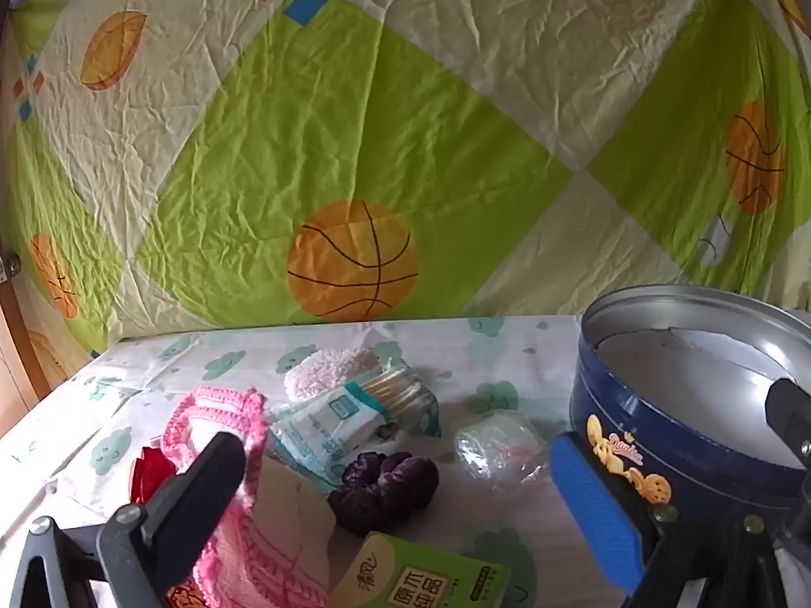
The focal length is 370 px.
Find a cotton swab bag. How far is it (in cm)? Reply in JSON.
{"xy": [394, 394], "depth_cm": 24.9}
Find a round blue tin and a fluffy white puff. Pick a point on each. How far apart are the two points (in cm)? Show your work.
Round blue tin: pixel (701, 441), depth ~ 11.9 cm
Fluffy white puff: pixel (329, 370), depth ~ 28.9 cm
Offset across the image ~ 19.3 cm
Depth offset = 28.9 - 11.9 = 17.0 cm
Straight-line distance = sqrt(offset across the image**2 + depth offset**2) = sqrt(19.3**2 + 17.0**2) = 25.7 cm
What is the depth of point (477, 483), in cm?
21.0
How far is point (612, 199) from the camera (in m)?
0.340
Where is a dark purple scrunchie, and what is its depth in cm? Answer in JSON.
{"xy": [382, 486], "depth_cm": 18.1}
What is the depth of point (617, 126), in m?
0.289
